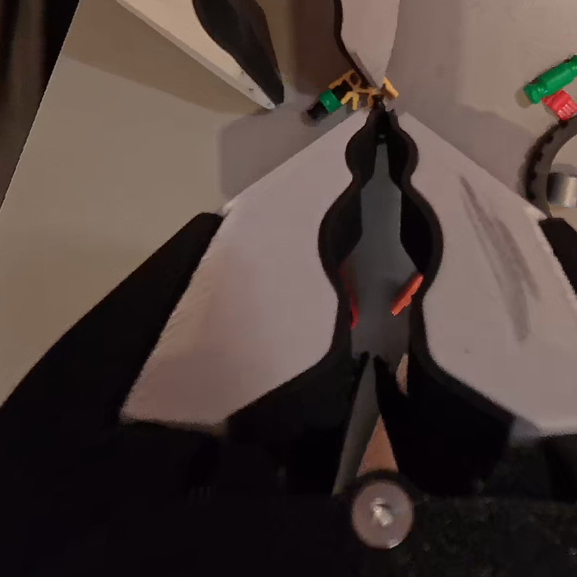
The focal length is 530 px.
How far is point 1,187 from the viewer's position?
277mm

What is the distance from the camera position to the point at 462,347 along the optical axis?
2.87 inches

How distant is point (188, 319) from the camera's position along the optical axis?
83 mm

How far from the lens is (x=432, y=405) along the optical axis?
77 millimetres

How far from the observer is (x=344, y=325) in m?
0.079

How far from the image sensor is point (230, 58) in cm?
12.2

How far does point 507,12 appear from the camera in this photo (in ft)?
0.431

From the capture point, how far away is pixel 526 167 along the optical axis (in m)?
0.145

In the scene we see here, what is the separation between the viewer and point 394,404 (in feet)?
0.571
